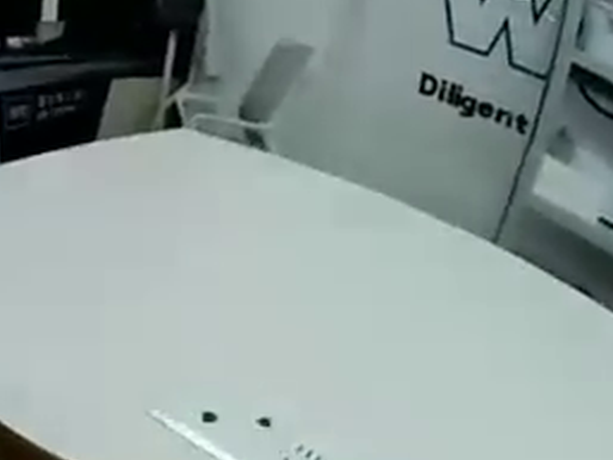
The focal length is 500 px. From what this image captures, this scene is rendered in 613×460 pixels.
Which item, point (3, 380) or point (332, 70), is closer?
point (3, 380)

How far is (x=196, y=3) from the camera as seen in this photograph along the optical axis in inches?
82.96

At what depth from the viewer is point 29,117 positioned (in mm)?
1781

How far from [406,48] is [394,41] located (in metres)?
0.06

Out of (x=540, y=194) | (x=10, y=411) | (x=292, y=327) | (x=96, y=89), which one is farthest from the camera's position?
(x=96, y=89)

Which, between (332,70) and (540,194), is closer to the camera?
(540,194)

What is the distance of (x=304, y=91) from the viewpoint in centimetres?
249.7

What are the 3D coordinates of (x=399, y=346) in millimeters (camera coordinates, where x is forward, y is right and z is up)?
(401, 78, -91)

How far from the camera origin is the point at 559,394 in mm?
412

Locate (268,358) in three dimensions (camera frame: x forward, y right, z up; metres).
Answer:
(0.337, -0.025, -0.088)

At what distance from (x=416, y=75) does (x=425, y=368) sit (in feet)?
7.04

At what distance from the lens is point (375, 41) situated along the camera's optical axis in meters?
2.32

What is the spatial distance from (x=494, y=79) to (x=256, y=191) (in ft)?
6.23

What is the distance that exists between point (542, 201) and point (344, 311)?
4.799 feet

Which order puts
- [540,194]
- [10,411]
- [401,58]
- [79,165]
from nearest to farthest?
[10,411] < [79,165] < [540,194] < [401,58]

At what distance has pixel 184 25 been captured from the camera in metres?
2.14

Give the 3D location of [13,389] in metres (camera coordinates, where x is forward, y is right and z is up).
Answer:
(0.241, -0.167, -0.087)

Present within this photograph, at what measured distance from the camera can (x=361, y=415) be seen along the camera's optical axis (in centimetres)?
30.8

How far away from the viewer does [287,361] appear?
339 mm

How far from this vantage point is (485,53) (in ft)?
7.04

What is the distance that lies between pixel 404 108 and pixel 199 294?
2.15m

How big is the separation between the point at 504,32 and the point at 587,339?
1946 millimetres

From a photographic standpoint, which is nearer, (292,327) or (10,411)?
(10,411)
